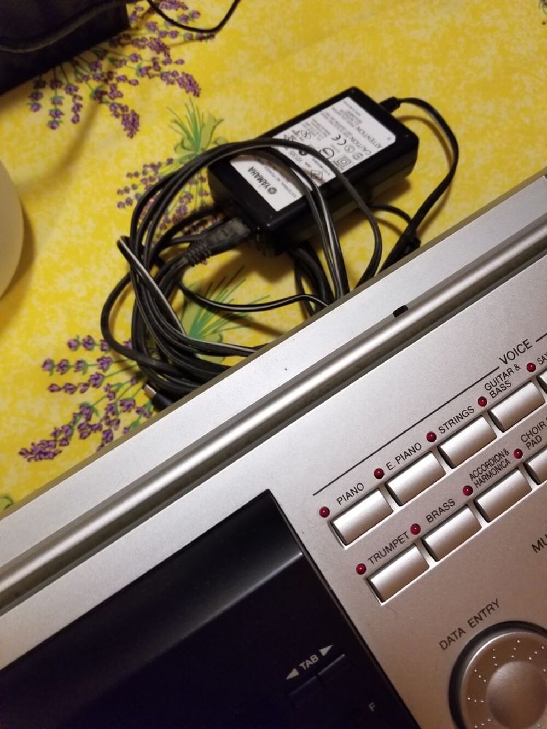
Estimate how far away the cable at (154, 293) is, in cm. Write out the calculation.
Endpoints: (101, 335), (445, 118)
Actual span ≈ 22.9 cm
Span in pixels = √((445 - 101)² + (335 - 118)²) = 407 px
Focal length ≈ 550 px
Depth = focal length · actual span / span in pixels = 550 · 22.9 / 407 = 30.9 cm
